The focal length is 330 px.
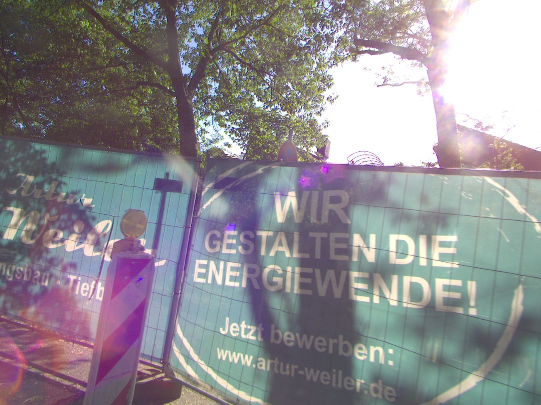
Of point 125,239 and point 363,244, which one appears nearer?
point 363,244

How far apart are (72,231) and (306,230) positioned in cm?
233

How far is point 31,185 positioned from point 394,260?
352 centimetres

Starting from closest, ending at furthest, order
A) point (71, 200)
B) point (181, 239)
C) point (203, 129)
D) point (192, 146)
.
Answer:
point (181, 239) < point (71, 200) < point (192, 146) < point (203, 129)

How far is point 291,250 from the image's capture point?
2382mm

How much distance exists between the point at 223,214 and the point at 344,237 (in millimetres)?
1016

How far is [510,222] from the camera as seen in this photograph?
6.08 feet

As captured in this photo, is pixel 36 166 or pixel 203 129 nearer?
pixel 36 166

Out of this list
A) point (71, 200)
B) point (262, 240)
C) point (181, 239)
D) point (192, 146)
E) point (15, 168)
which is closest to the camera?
point (262, 240)

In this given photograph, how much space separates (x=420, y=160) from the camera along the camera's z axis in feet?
30.3

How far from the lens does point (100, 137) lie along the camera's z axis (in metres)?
12.5

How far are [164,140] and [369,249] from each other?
12747 millimetres

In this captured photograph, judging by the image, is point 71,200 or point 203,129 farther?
point 203,129

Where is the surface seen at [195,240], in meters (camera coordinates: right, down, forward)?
(-0.64, 0.31, 2.81)

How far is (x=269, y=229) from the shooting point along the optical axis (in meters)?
2.51

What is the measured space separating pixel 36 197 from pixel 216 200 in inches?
79.2

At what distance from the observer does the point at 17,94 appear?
16.2 metres

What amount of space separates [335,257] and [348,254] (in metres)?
0.09

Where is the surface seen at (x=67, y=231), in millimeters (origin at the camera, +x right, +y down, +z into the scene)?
(-1995, 270, 3190)

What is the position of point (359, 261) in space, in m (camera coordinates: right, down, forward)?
(0.57, 0.36, 2.15)

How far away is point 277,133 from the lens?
21.5 feet

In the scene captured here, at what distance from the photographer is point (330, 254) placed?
2260 mm

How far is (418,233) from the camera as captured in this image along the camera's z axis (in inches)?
80.9
